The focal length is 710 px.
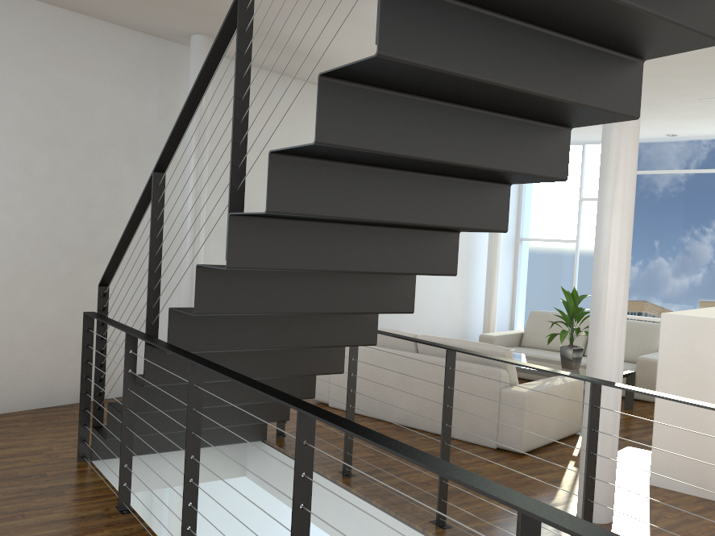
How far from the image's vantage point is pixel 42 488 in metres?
3.01

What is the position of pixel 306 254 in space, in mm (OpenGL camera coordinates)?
(-163, 44, -2301)

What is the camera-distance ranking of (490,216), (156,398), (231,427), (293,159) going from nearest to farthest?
(293,159)
(490,216)
(156,398)
(231,427)

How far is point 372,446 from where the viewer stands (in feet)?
12.7

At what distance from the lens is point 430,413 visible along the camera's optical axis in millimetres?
4236

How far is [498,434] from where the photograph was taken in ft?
12.9

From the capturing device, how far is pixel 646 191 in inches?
308

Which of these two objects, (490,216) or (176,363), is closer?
(490,216)

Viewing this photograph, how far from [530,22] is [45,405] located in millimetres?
3783

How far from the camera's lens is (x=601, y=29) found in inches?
69.8

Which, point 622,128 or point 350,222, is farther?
point 622,128

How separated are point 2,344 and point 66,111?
56.3 inches

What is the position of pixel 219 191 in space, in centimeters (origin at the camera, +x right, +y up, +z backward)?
(-101, 56, -528)

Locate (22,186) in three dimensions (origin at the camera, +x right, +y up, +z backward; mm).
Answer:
(-1944, 473, -4188)

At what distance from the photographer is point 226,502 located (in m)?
5.43

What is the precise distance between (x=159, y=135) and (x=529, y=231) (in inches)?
205

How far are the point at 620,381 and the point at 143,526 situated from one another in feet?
6.38

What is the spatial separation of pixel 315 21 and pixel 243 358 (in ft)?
7.36

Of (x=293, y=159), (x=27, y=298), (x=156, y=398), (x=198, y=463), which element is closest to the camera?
(x=293, y=159)

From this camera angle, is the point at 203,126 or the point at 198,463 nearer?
the point at 198,463

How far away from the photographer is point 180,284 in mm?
4762

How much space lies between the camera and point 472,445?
4017 millimetres

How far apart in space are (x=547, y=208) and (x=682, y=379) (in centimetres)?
540
